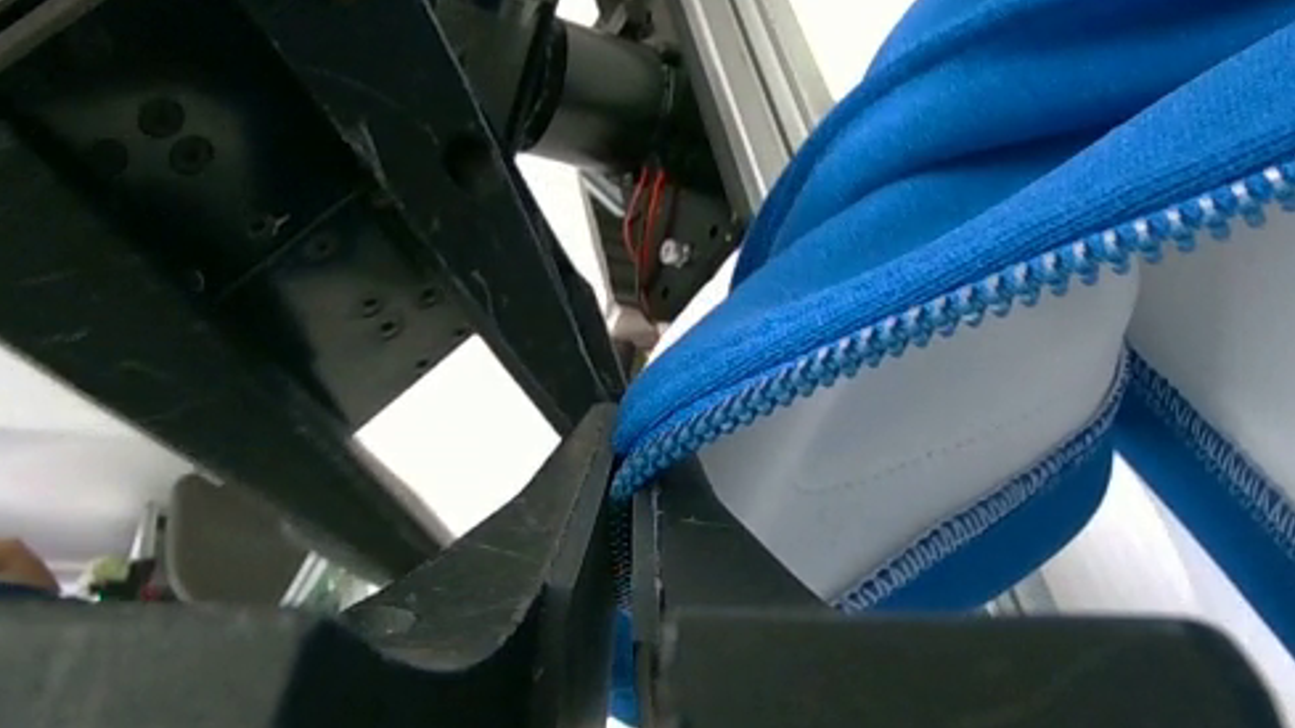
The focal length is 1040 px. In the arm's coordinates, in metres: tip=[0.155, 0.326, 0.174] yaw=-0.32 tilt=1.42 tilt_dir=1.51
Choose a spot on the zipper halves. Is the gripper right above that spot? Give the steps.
Zipper halves: at (1179, 226)
Where the gripper would land: (843, 466)
Gap right in the image ≈ 0.078 m
Gap up in the image ≈ 0.004 m
Image right, in the arm's axes = (cos(yaw), sin(yaw)) = (cos(-0.32), sin(-0.32)) = (0.949, -0.315)
Image up, in the arm's axes = (-sin(yaw), cos(yaw)) = (0.315, 0.949)
Move = gap right × image right + gap up × image up = 0.078 × (0.949, -0.315) + 0.004 × (0.315, 0.949) = (0.075, -0.021) m
New position = tip + move = (0.155, 0.326) + (0.075, -0.021) = (0.230, 0.305) m
Distance to move = √(0.075² + (-0.021)²) = 0.078 m
Lined up (within 0.02 m)? 0.078 ≥ 0.02, so no
